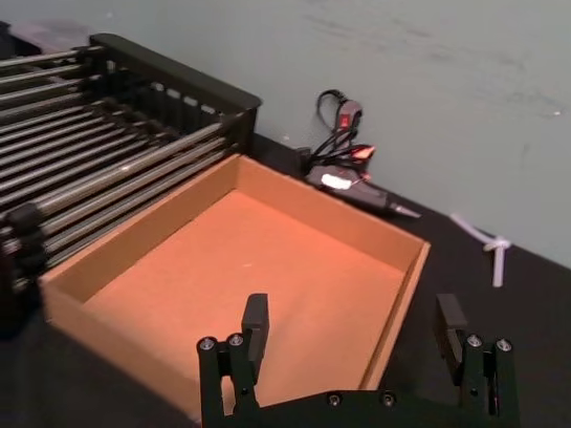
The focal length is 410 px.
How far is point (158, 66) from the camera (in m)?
0.413
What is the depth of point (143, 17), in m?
0.532
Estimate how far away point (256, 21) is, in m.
0.465
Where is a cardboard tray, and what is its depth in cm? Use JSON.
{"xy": [166, 281], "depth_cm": 30.5}
